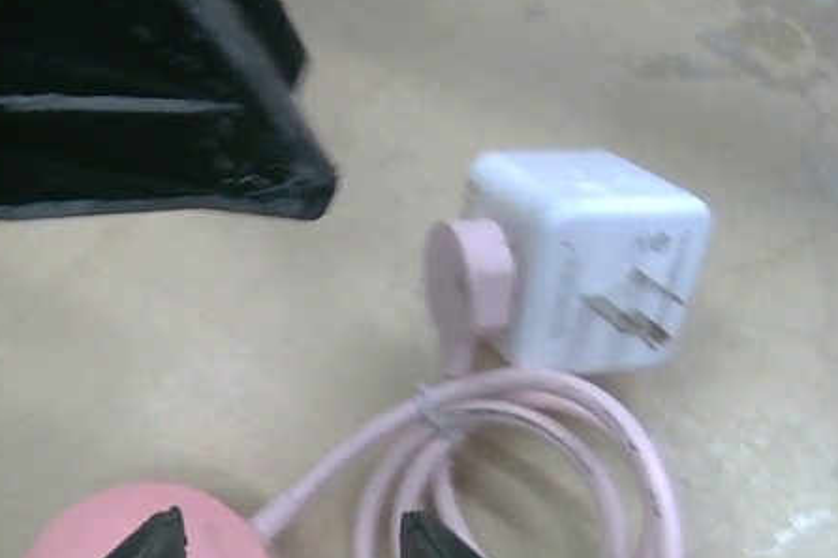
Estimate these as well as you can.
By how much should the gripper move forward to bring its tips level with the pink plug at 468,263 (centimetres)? 10.3 centimetres
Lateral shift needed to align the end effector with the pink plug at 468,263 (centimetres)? 5.0 centimetres to the right
